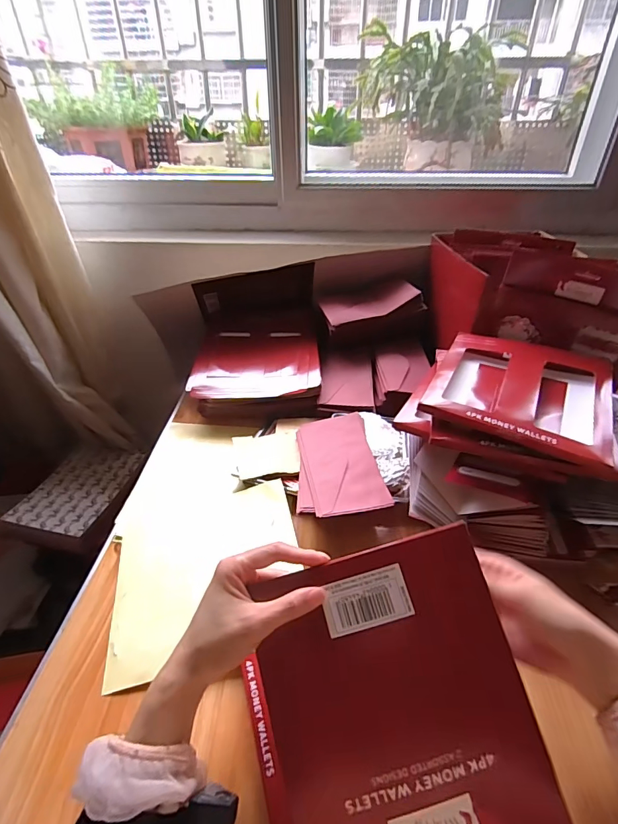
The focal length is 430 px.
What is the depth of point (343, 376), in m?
0.762
